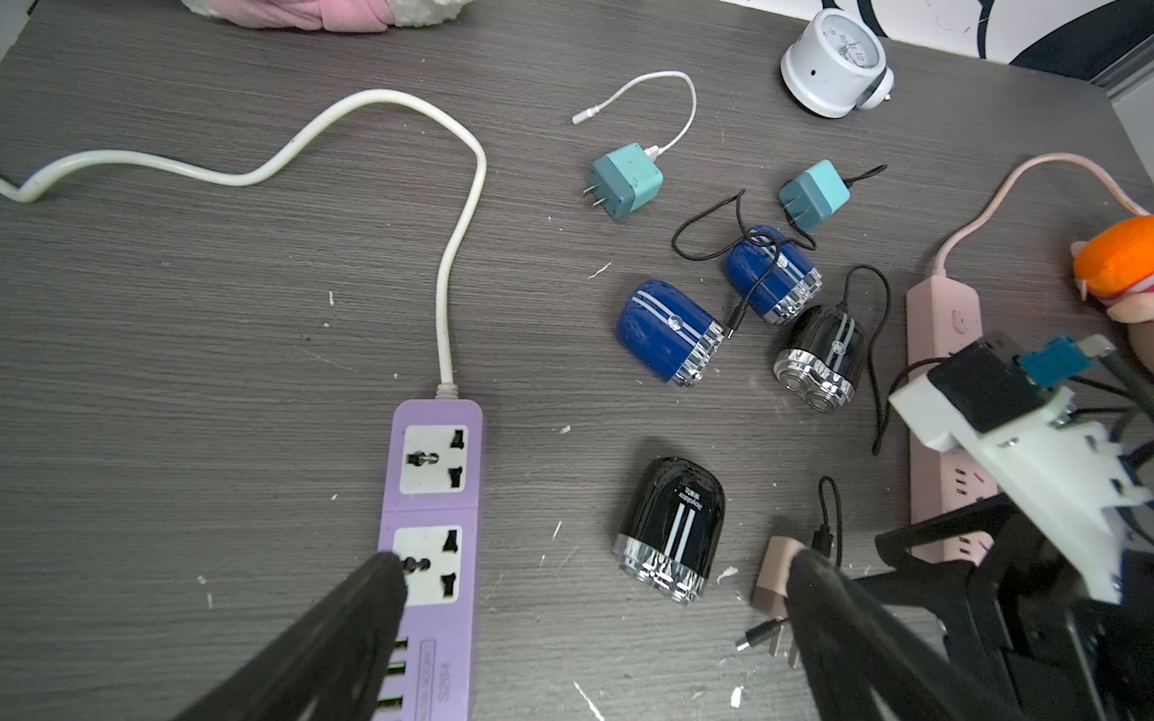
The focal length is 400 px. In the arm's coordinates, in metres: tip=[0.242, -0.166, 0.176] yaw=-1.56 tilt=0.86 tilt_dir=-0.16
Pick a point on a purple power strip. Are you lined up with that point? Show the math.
Purple power strip: at (427, 692)
Where the gripper would land if lowered vertically: (537, 540)
Error right in the image ~ -0.051 m
Error up in the image ~ -0.058 m
Image right, in the arm's axes = (cos(yaw), sin(yaw)) = (cos(-1.56), sin(-1.56)) = (0.011, -1.000)
Image up, in the arm's axes = (-sin(yaw), cos(yaw)) = (1.000, 0.011)
Move = error right * image right + error up * image up = -0.051 * (0.011, -1.000) + (-0.058) * (1.000, 0.011) = (-0.059, 0.050) m
New position = tip + move = (0.242, -0.166) + (-0.059, 0.050) = (0.183, -0.116) m
Length of the move = sqrt((-0.059)**2 + 0.050**2) = 0.077 m
Lined up (within 0.02 m)? 0.077 >= 0.02, so no
